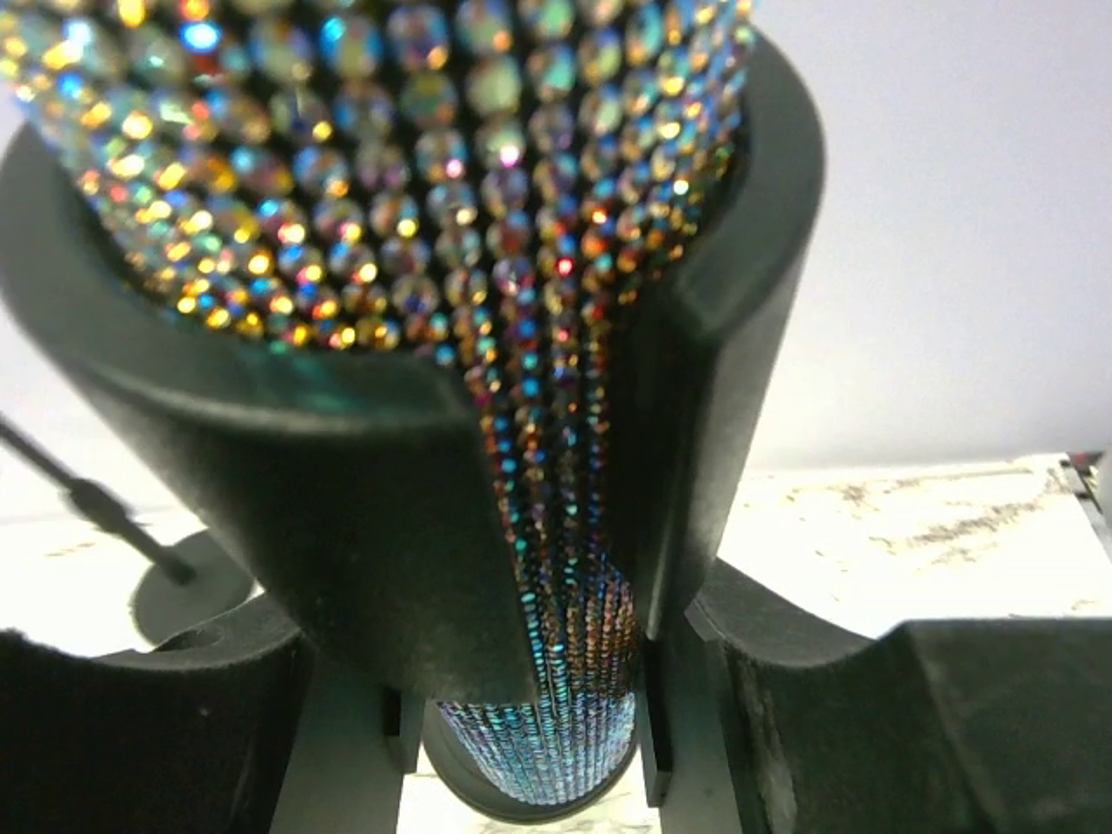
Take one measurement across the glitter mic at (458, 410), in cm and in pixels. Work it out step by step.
Real span ≈ 4.9 cm
Edges: (101, 410), (756, 410)
Span in the image = 756 - 101 = 655 px
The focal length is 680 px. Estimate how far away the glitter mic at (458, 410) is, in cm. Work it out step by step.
Distance = focal length · real span / span in the image = 680 · 4.9 / 655 = 5.1 cm
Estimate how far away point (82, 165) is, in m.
0.04
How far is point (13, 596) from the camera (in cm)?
61.5
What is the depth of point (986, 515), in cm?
47.8
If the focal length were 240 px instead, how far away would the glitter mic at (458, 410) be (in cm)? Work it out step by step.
Distance = focal length · real span / span in the image = 240 · 4.9 / 655 = 1.8 cm
